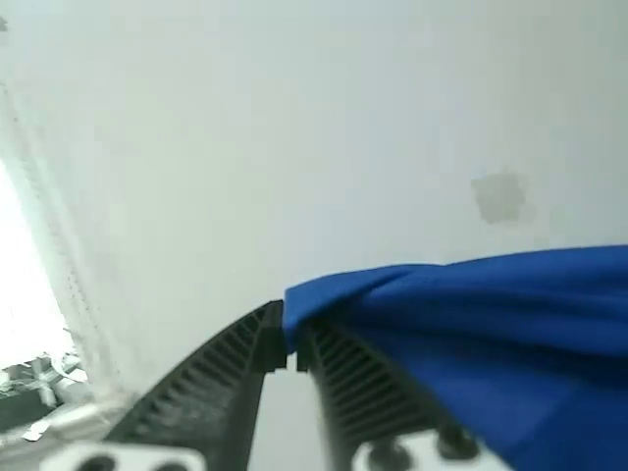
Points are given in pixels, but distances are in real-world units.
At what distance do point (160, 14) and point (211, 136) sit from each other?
162 mm

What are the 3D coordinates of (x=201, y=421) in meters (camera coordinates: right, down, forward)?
(-0.021, 0.035, 0.085)

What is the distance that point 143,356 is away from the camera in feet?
1.787

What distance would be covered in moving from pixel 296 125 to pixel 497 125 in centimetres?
21.6

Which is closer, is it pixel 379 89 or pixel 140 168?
pixel 379 89

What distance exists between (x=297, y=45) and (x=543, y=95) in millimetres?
268

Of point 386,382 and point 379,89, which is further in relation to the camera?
point 379,89

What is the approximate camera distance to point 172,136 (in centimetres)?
53.2

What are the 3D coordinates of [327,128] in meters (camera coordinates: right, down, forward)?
(0.016, -0.122, 0.498)

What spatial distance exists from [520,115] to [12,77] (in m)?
0.614

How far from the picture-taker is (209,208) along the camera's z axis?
1.725ft

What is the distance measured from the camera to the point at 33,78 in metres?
0.562

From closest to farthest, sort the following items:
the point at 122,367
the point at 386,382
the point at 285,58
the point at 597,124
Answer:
the point at 386,382 → the point at 597,124 → the point at 285,58 → the point at 122,367

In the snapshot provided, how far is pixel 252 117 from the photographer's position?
1.685 ft

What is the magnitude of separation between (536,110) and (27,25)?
24.37 inches

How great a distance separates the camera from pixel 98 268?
552 mm

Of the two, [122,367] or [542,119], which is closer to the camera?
[542,119]

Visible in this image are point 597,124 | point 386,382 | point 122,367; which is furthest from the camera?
point 122,367

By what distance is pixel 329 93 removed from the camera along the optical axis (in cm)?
49.7

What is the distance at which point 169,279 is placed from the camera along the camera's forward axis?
538 millimetres

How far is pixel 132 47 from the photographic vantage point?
539mm

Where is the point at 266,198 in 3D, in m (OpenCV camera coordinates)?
(-0.054, -0.044, 0.512)

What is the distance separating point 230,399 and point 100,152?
538 millimetres
